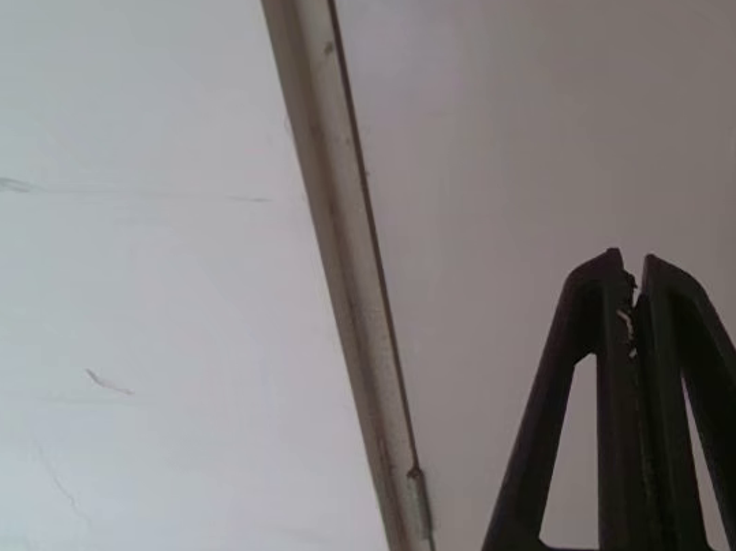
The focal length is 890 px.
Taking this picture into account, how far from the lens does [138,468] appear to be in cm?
92.0

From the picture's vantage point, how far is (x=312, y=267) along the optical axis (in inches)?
27.28

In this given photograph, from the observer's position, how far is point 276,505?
2.965 feet

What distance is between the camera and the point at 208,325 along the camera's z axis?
0.762m

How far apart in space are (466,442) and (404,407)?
0.222 feet

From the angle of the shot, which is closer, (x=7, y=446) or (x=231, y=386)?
(x=231, y=386)

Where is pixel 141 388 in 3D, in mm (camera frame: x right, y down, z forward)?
(-191, 100, 836)

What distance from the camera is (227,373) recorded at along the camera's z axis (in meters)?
0.794

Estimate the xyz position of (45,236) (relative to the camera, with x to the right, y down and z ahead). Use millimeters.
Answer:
(-237, -28, 746)

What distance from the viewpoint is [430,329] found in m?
0.744

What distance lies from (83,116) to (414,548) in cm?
54.5

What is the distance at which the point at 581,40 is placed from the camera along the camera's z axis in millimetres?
553

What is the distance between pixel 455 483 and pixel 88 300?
36.6 cm

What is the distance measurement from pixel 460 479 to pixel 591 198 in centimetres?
35.5

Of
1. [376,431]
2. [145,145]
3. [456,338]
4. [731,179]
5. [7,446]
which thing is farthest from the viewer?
[7,446]

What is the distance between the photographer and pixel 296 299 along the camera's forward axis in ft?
2.356

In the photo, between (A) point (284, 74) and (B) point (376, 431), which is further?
(B) point (376, 431)

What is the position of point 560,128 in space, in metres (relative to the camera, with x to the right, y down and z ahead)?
(0.132, -0.100, 0.595)

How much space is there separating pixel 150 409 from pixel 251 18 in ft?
1.345

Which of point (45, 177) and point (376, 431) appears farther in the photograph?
point (376, 431)

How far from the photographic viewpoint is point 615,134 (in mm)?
585

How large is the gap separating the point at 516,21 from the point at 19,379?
0.568 m

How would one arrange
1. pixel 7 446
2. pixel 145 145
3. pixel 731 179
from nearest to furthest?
1. pixel 731 179
2. pixel 145 145
3. pixel 7 446
